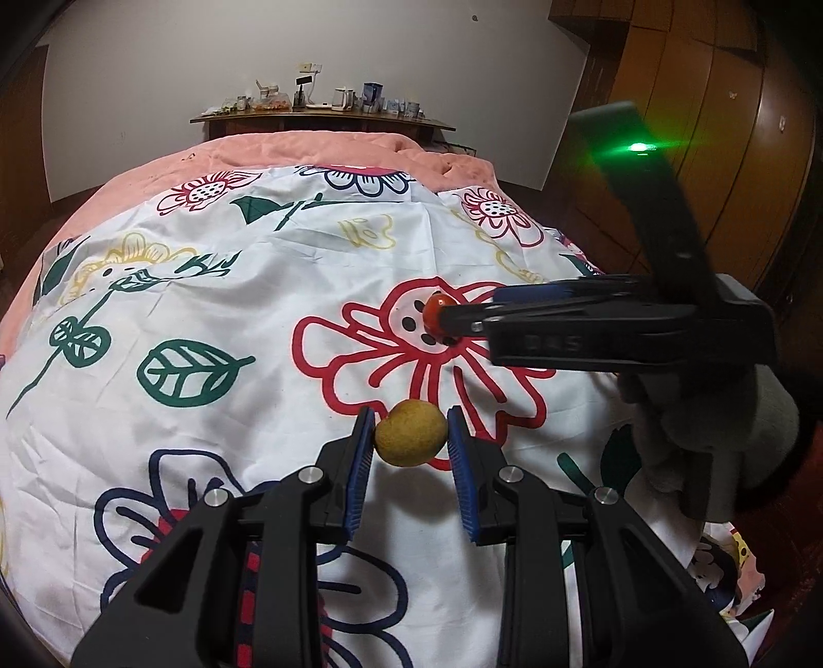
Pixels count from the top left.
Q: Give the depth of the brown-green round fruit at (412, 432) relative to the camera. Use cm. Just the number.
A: 10.9
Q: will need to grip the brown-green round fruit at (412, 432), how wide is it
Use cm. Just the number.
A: 2.8
